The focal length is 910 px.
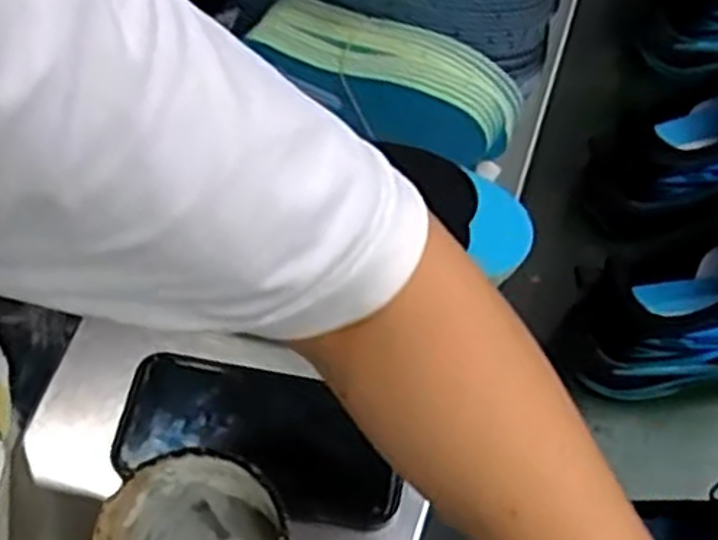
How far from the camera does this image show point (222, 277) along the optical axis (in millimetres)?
256

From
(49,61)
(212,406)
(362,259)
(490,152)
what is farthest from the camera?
(490,152)

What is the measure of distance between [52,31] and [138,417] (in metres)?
0.344

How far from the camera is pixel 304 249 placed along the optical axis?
25.9cm

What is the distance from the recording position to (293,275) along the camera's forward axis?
0.263 m

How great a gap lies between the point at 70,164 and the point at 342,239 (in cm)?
7.9

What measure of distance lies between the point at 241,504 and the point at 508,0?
0.342 metres

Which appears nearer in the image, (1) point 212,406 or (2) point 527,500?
(2) point 527,500

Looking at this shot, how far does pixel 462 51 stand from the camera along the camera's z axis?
585mm

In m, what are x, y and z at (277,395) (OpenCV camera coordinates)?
(-0.047, 0.072, 0.513)

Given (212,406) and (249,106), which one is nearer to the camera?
(249,106)

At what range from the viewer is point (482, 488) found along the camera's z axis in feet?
0.927

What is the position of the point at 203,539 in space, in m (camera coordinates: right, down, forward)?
(-0.072, 0.124, 0.410)

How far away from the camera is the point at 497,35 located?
58.3 cm

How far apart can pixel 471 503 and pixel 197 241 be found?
0.123 m

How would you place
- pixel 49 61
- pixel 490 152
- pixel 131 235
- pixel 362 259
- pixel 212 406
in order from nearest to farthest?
1. pixel 49 61
2. pixel 131 235
3. pixel 362 259
4. pixel 212 406
5. pixel 490 152

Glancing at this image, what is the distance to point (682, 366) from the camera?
0.525 metres

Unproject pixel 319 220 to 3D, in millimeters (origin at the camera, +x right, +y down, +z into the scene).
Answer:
(-11, -14, 257)

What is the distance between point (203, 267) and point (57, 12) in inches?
2.99

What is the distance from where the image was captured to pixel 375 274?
0.894 feet

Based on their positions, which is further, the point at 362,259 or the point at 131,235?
the point at 362,259

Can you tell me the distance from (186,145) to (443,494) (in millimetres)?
144

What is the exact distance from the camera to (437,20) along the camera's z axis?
1.913 feet
